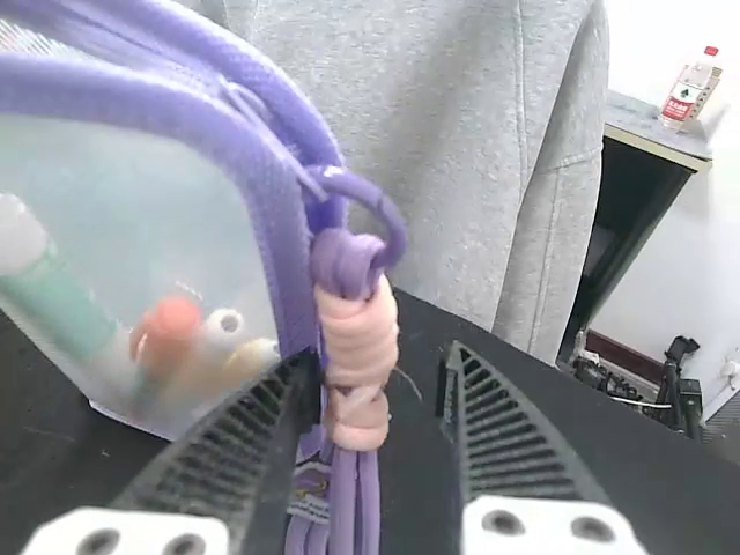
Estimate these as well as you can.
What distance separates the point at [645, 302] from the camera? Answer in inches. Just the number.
63.5
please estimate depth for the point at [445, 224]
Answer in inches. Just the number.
16.3
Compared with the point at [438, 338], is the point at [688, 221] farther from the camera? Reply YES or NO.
YES
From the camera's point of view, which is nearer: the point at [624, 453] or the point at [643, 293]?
point at [624, 453]
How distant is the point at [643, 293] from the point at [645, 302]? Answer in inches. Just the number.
1.2
